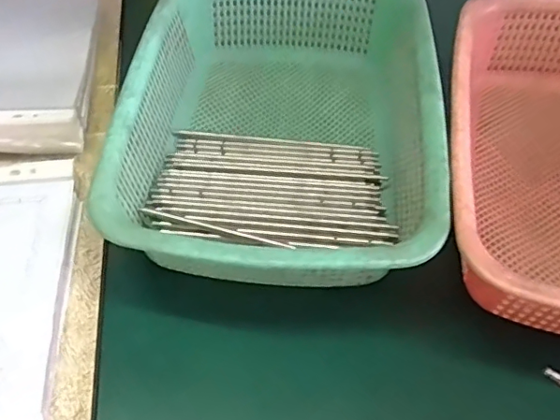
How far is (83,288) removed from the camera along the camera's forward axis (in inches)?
14.42

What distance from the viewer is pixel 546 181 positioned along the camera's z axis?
1.450ft

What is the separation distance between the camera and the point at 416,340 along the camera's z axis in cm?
35.1

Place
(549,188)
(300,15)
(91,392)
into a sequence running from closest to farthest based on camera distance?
(91,392) → (549,188) → (300,15)

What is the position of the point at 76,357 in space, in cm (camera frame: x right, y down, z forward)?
(-12.9, 9.3, 33.3)

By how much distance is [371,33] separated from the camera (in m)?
0.493

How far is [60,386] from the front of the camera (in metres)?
0.320

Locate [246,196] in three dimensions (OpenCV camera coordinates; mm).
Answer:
(-25, -10, 402)

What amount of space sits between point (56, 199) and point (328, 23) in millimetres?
282

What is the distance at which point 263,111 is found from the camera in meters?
0.489

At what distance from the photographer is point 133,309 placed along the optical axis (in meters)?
0.362

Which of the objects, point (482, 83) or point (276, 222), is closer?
point (276, 222)

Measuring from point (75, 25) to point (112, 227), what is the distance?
0.303m

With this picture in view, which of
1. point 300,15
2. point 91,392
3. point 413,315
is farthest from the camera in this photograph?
point 300,15

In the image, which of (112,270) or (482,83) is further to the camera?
(482,83)

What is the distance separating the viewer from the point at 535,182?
439 mm

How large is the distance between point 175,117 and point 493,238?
267 mm

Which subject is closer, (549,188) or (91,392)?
(91,392)

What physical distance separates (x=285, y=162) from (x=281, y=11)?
0.499 ft

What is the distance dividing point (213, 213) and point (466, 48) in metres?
0.224

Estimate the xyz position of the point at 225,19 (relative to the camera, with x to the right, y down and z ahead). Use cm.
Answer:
(-5.0, -17.3, 49.7)

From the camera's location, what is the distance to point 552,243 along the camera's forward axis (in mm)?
400

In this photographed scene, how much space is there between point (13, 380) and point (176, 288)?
11.4cm
